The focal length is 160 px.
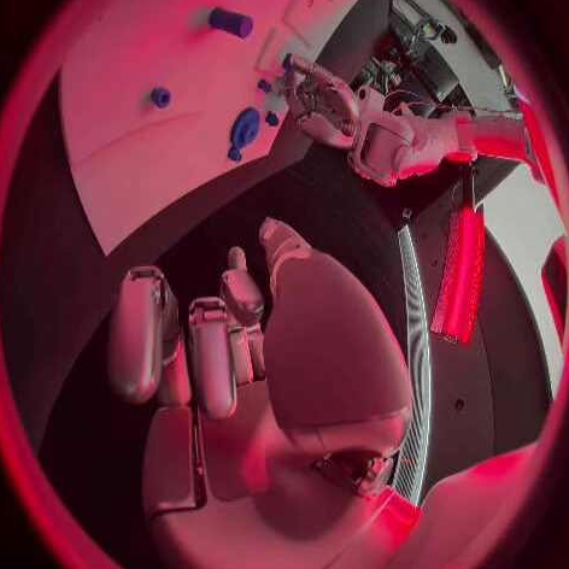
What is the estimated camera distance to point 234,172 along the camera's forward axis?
0.32 metres

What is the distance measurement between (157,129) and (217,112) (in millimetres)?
87

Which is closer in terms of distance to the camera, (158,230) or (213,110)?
(213,110)

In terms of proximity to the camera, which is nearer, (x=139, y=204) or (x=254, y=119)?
(x=139, y=204)

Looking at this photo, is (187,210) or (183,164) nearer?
(183,164)

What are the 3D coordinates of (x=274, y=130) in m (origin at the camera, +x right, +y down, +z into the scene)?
(-0.022, -0.288, 0.315)

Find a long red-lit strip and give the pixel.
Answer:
(458,279)

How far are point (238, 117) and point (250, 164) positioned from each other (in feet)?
0.55

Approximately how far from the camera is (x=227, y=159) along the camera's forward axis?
0.25m

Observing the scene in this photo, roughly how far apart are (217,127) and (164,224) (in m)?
0.15

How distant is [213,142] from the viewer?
19.2 cm

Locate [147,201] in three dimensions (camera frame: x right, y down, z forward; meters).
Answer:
(-0.172, -0.084, 0.151)

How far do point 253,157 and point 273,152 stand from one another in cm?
11.0

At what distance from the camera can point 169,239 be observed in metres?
0.26

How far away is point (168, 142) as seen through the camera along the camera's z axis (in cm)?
12.4

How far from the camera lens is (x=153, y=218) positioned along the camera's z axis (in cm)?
18.4

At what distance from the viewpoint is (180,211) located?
0.24 m

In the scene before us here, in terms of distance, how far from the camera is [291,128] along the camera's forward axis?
1.246ft
